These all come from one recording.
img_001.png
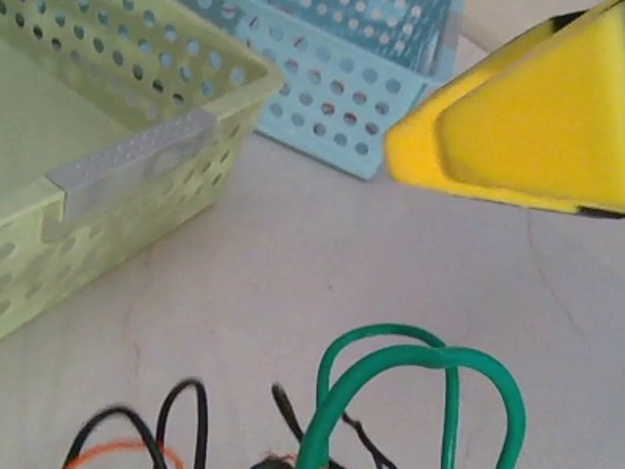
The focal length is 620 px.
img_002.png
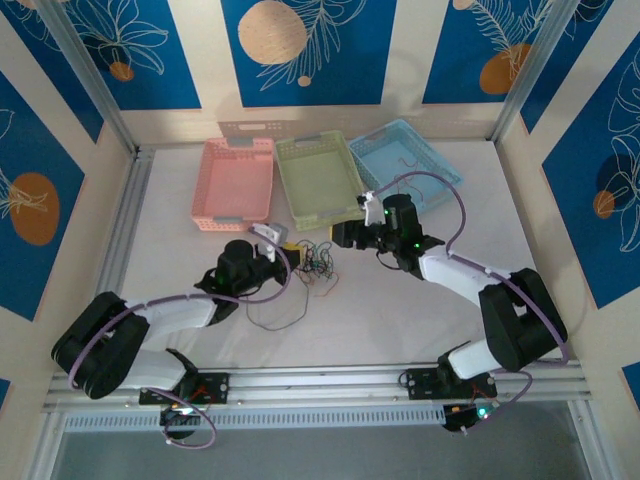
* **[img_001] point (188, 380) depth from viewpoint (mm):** 254
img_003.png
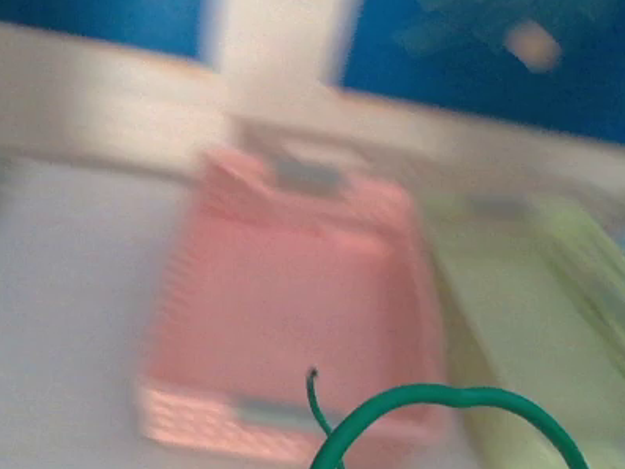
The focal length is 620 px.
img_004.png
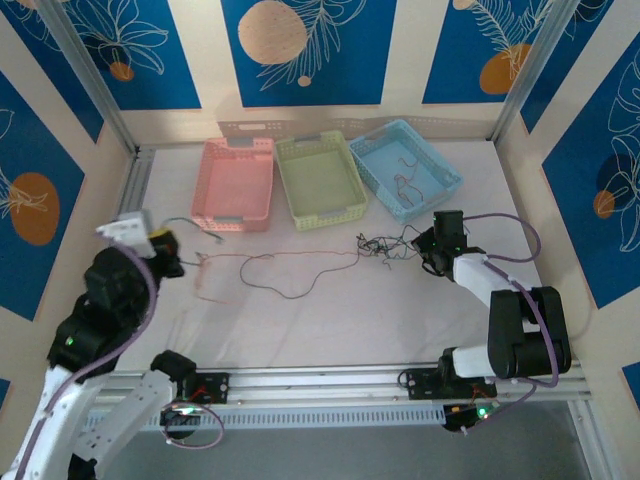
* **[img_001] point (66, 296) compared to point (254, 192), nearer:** point (66, 296)
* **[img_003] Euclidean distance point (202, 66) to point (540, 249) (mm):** 415
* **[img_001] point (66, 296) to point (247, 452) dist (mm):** 102
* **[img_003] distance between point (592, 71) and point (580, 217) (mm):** 149
